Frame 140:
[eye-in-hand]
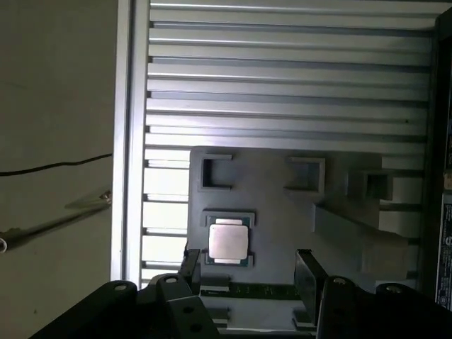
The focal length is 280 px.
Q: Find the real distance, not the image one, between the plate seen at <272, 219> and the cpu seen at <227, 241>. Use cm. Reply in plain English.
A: It's about 5.7 centimetres.
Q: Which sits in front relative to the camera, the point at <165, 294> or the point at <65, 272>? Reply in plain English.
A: Pretty sure it's the point at <165, 294>.
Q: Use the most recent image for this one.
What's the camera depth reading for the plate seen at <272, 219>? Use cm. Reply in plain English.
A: Depth: 31.6 centimetres.
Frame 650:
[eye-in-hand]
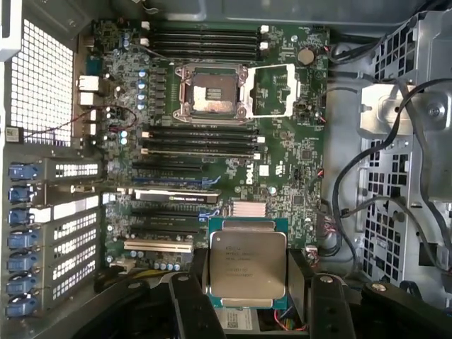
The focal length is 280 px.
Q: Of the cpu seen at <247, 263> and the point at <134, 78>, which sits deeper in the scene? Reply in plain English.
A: The point at <134, 78> is farther.
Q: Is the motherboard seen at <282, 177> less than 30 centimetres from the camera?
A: No
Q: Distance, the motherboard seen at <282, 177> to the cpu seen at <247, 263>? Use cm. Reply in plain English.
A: Estimated: 22.0 centimetres.
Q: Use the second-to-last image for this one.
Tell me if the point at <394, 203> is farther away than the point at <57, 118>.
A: No
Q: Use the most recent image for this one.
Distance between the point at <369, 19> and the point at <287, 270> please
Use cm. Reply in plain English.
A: Somewhere around 33.4 centimetres.
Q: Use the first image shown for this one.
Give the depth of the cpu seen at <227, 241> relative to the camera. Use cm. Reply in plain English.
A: I'd say 30.2 centimetres.
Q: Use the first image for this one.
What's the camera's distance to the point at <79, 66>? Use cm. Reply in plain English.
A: Around 114.1 centimetres.
